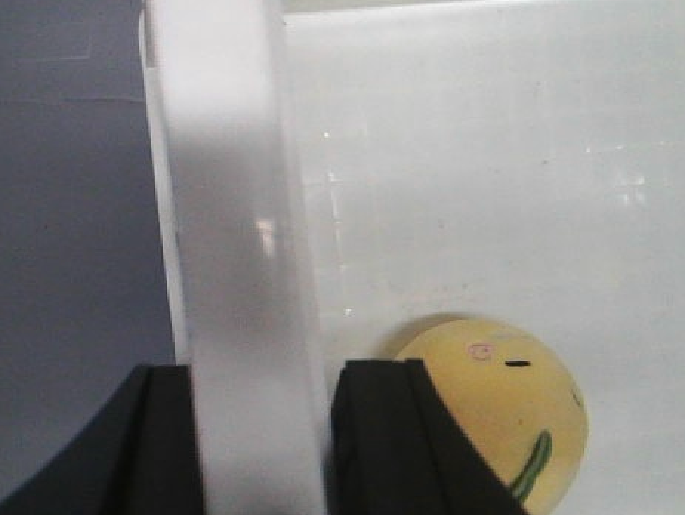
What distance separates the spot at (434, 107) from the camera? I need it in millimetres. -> 340 millimetres.
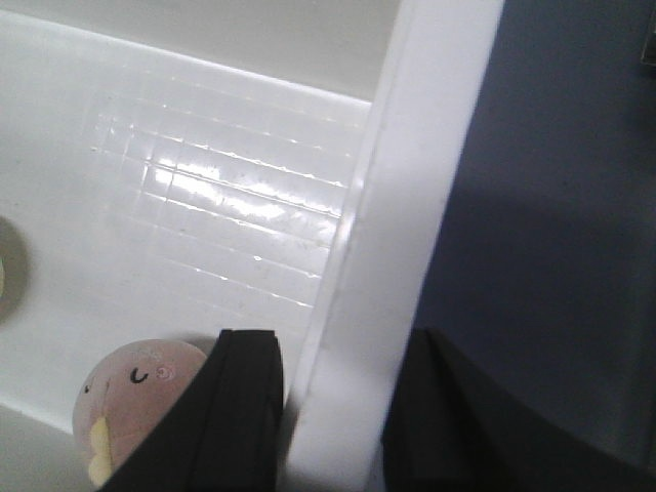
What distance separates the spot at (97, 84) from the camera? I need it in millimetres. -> 339 millimetres.
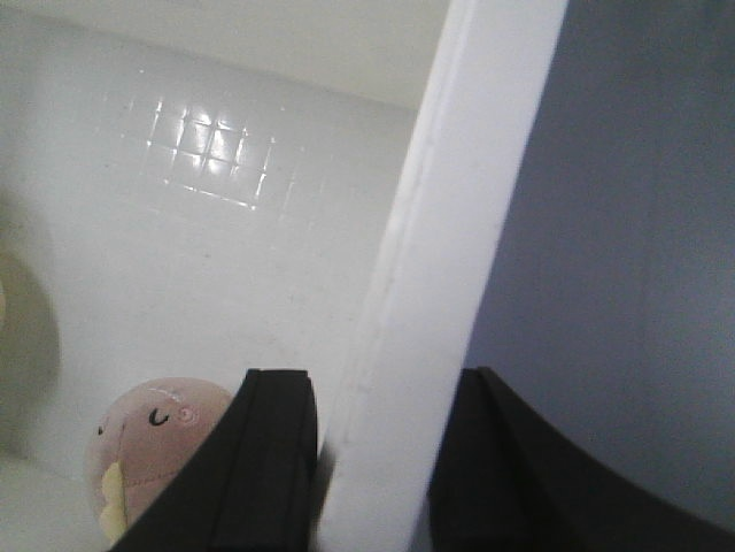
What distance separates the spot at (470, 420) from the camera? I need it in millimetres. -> 99 millimetres.
